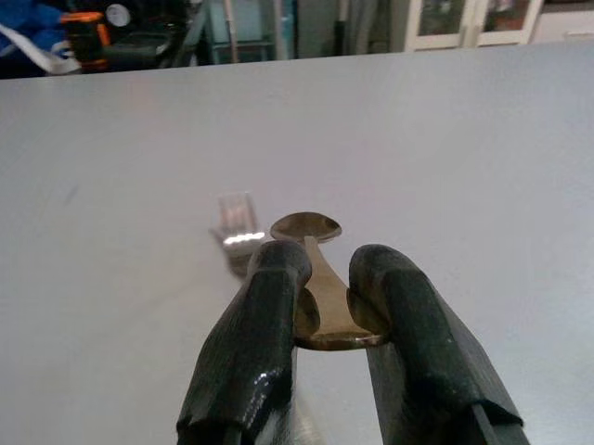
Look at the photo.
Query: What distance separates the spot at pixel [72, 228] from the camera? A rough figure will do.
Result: approximately 10 in
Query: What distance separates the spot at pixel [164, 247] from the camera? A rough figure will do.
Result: approximately 9 in
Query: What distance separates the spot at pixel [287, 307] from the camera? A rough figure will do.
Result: approximately 3 in
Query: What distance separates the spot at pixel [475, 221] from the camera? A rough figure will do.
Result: approximately 10 in
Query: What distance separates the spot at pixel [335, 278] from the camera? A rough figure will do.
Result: approximately 4 in
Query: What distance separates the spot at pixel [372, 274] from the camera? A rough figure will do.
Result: approximately 3 in
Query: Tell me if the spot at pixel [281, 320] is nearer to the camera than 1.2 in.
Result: nope
